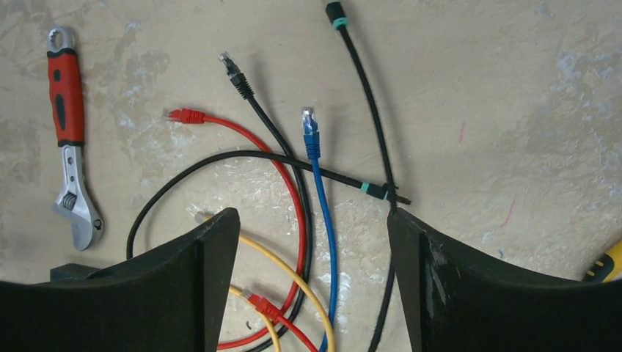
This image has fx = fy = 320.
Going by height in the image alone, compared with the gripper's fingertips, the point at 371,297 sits lower.
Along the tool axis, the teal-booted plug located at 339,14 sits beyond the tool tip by 7.7 inches.
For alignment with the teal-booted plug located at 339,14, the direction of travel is right.
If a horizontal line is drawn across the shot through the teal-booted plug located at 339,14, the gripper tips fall below it.
